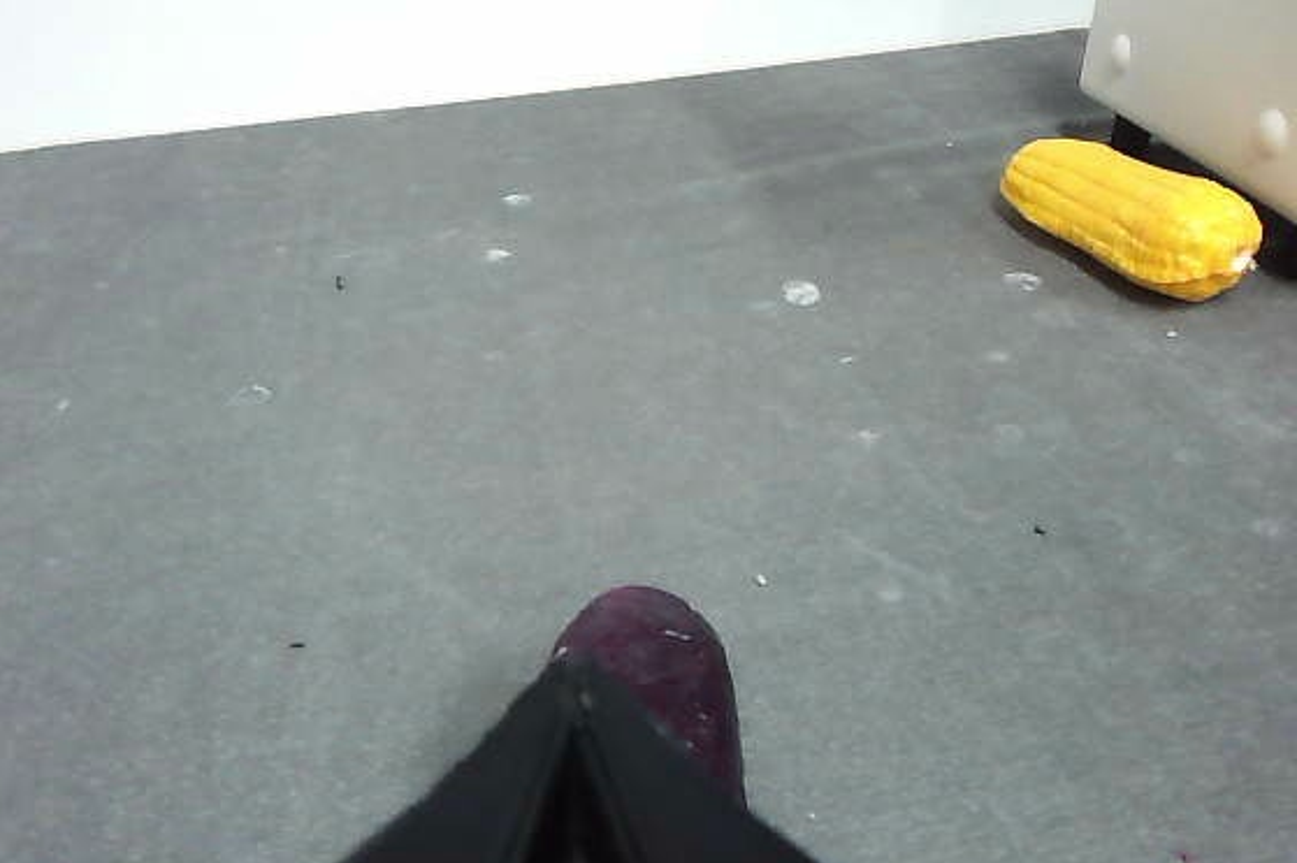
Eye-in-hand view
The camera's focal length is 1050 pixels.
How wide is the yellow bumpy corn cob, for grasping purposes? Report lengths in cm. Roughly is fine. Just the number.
5
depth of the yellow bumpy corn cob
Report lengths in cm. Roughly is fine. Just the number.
39
